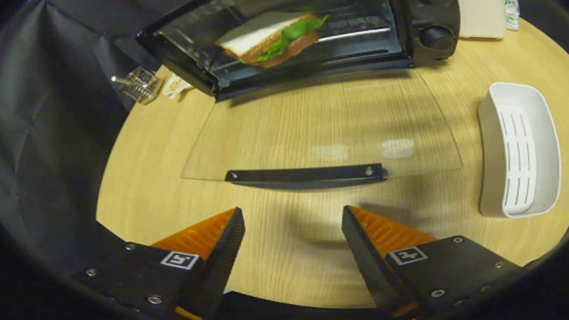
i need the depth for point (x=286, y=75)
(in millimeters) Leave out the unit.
284
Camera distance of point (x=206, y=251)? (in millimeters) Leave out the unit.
97
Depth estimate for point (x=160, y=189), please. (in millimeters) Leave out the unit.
364
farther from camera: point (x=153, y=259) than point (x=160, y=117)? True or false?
False
